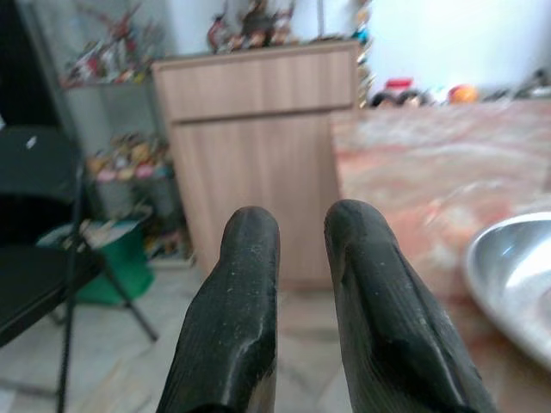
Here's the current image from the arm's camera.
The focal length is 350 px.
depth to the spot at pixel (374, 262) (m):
0.07
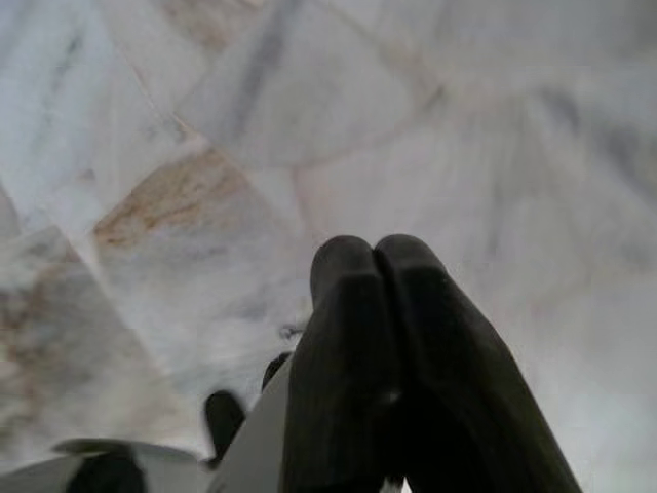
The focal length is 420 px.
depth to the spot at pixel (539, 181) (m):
0.63
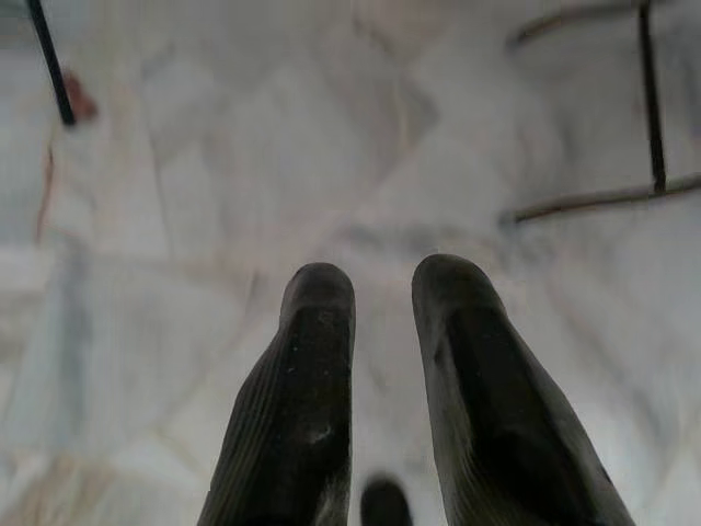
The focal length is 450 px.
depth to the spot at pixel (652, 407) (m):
0.68
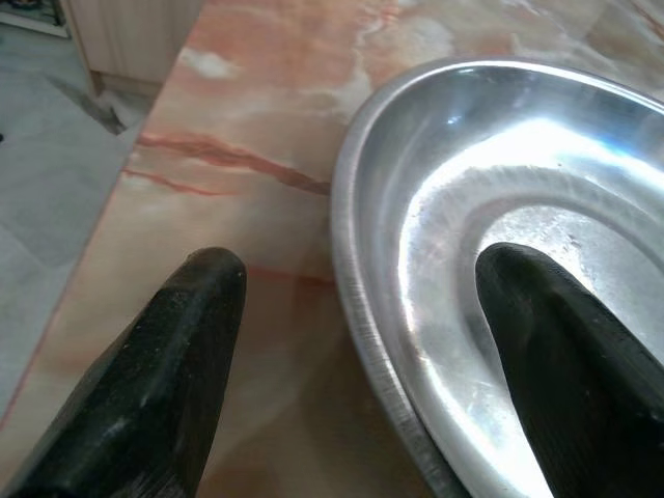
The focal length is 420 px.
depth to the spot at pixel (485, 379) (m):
0.12
